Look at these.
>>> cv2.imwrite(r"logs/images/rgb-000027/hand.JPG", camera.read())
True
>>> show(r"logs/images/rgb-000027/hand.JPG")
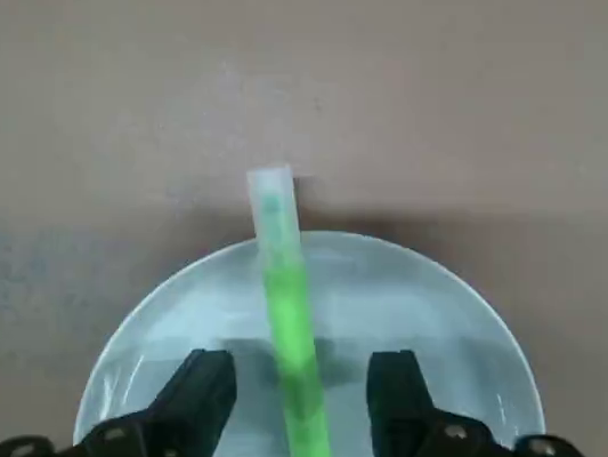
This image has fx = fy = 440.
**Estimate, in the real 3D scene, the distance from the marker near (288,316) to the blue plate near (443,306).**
0.065 m

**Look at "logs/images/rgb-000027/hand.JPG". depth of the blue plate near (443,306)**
0.177 m

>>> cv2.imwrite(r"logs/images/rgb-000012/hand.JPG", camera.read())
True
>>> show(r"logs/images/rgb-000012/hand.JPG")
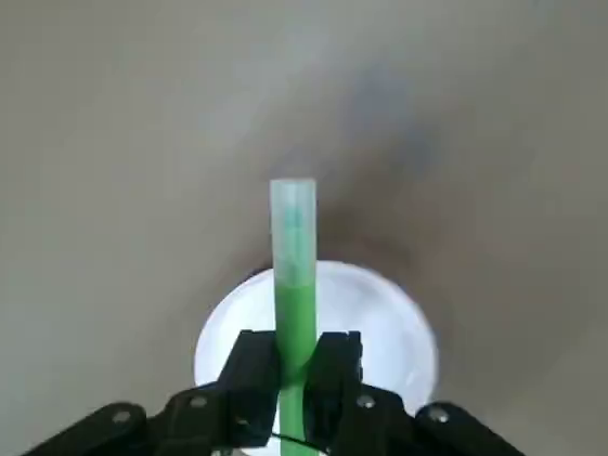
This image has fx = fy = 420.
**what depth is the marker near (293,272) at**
0.125 m

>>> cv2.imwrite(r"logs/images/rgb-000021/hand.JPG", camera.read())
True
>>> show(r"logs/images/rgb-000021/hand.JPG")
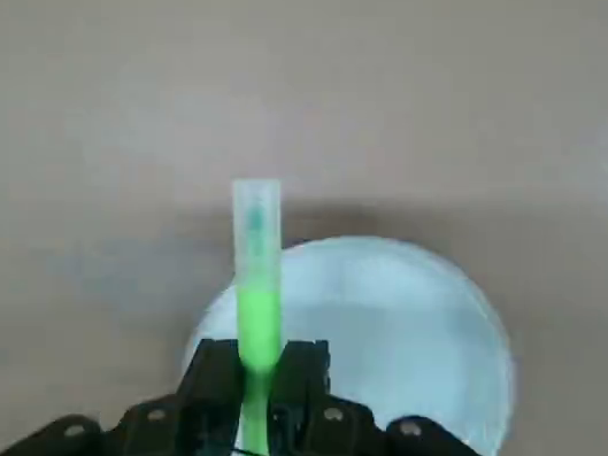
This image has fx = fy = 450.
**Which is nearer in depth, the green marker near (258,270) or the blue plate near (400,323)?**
the green marker

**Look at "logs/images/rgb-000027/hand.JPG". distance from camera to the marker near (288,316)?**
0.162 m

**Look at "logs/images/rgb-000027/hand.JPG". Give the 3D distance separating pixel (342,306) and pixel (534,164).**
0.103 m

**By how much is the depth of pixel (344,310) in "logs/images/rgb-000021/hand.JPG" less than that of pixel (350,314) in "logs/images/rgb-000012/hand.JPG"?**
0.059 m

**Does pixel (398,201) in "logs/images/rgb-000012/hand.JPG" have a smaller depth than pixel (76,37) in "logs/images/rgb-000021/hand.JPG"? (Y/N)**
N

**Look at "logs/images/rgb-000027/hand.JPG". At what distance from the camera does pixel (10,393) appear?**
0.190 m

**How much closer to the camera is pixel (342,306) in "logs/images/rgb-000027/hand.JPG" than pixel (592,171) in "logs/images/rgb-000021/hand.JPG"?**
0.087 m

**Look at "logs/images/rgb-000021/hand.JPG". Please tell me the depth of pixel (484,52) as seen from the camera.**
0.261 m

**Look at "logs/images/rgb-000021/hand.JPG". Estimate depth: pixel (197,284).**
0.267 m

